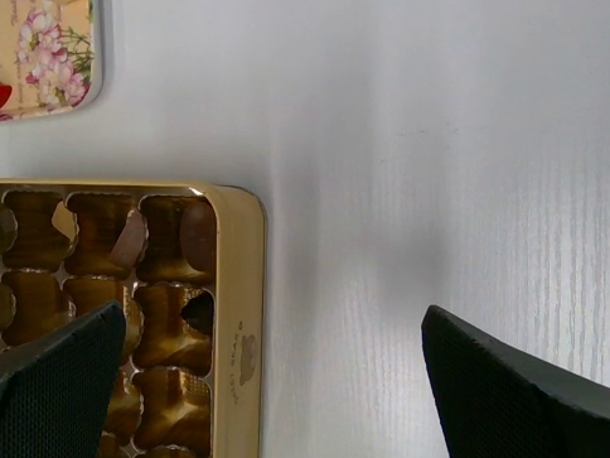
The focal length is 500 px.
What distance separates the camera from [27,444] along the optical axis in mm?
89

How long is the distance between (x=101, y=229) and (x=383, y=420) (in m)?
0.183

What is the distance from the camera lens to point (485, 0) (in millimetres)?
238

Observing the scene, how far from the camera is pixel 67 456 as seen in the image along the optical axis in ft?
0.348

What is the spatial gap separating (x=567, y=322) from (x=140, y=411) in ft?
0.701

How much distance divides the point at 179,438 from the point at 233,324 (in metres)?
0.072

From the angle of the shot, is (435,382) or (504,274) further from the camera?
(504,274)

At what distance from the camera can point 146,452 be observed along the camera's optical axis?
0.773ft

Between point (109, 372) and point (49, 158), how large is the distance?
22.5cm

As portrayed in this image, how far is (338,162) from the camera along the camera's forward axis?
25.9cm

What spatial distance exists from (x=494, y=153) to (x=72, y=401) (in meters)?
0.207

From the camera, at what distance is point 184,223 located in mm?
257

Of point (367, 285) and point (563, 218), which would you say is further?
point (367, 285)

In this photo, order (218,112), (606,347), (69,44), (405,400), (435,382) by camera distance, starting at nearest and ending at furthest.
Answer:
(435,382), (606,347), (405,400), (218,112), (69,44)

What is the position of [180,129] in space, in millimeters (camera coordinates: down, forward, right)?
(-57, 284, -72)

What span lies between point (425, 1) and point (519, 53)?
0.167ft

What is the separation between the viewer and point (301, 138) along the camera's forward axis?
264 millimetres

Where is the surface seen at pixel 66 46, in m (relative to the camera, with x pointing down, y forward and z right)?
(-0.112, 0.300, -0.147)

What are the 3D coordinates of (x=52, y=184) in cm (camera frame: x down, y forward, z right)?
(-2.2, 24.3, -12.7)

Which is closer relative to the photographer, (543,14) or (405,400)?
(543,14)

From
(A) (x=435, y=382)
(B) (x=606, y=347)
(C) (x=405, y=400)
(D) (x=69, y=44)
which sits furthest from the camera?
(D) (x=69, y=44)

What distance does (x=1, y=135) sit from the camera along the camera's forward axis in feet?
1.050

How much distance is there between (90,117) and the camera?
300 millimetres
